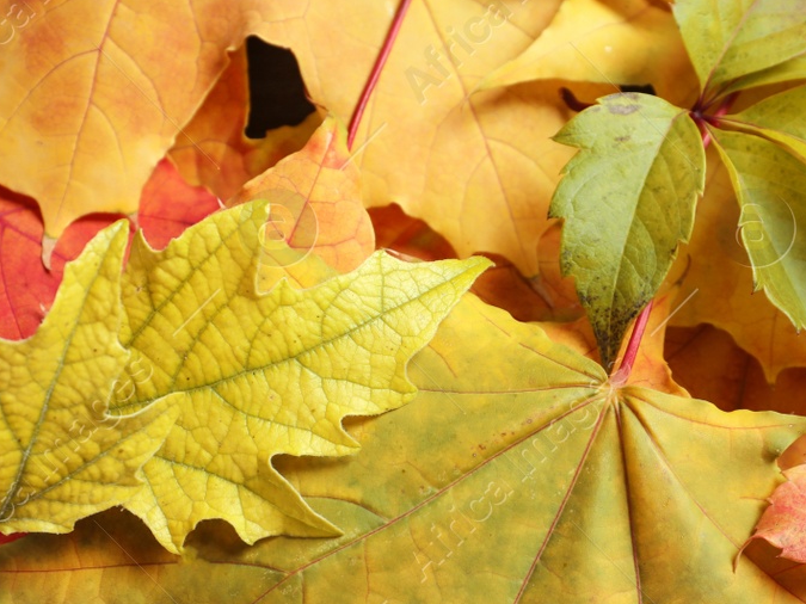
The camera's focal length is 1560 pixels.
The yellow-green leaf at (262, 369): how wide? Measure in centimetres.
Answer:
Roughly 4.9 cm
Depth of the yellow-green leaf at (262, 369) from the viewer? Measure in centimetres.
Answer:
Roughly 21.9 cm
